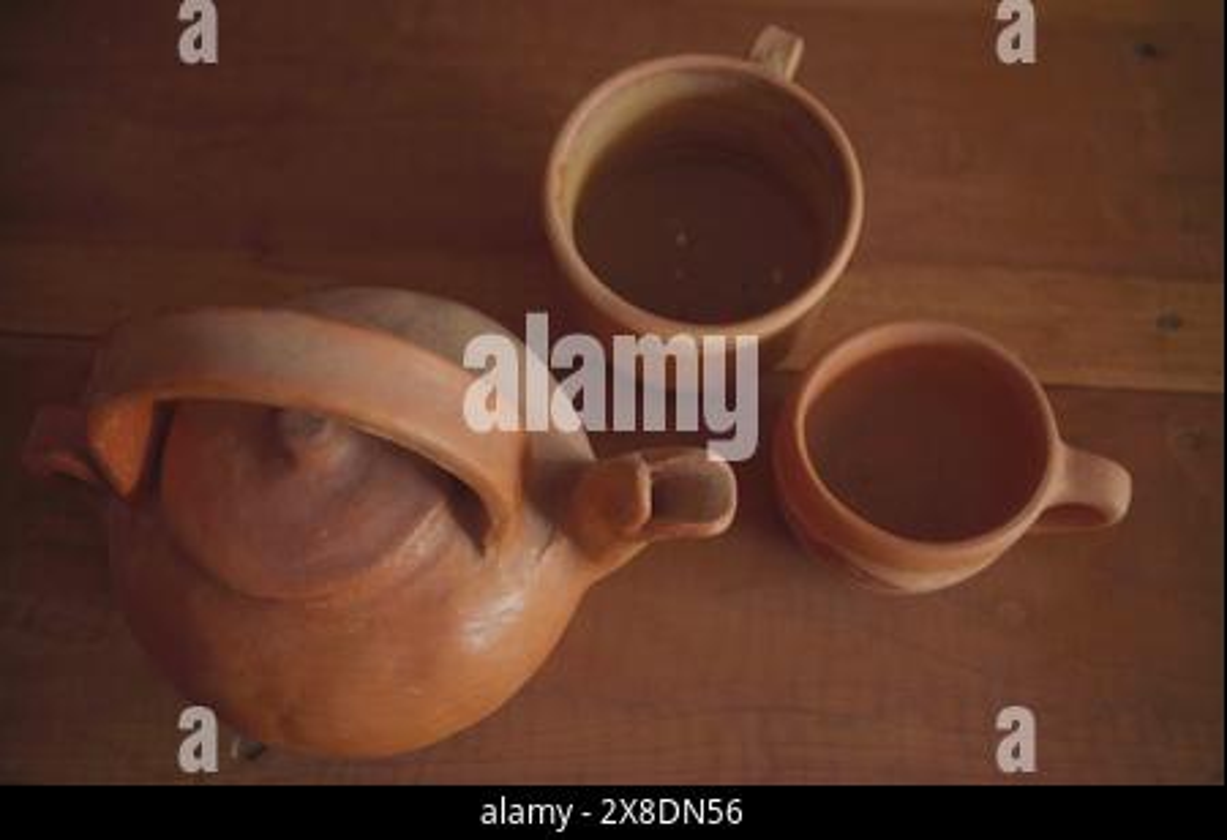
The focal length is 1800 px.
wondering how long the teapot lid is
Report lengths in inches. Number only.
3.2
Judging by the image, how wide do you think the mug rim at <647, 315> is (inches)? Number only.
3.8
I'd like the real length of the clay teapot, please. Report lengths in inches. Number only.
7.4
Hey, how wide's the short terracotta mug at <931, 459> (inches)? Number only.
4.6
